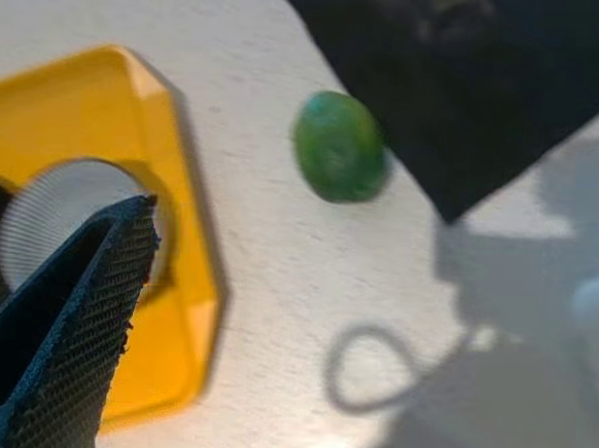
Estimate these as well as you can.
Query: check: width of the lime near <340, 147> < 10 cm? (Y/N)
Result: Y
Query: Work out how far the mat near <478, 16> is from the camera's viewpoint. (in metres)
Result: Approximately 0.488 m
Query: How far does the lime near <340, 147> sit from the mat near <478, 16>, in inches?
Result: Approximately 6.0 in
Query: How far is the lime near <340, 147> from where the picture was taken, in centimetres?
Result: Approximately 44.0 cm
